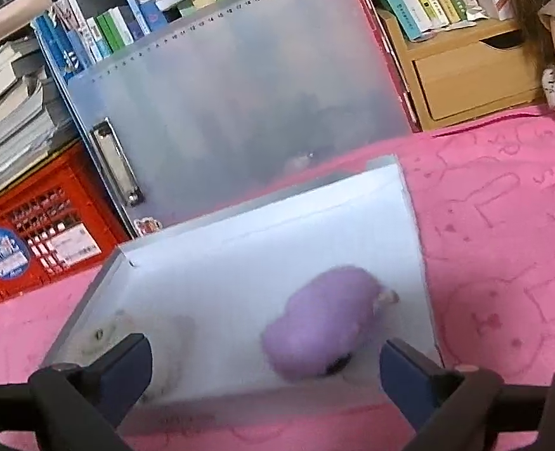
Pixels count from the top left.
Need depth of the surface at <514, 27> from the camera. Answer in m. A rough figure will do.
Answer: Roughly 0.42 m.
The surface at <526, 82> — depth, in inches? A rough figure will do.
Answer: It's about 17 in away.
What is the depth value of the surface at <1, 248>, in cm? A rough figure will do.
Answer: Depth: 57 cm.
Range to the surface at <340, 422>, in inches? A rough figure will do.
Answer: Estimated at 9 in.
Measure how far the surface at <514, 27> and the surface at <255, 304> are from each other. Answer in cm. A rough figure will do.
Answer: My estimate is 39 cm.
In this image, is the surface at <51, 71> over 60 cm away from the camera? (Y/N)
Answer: N
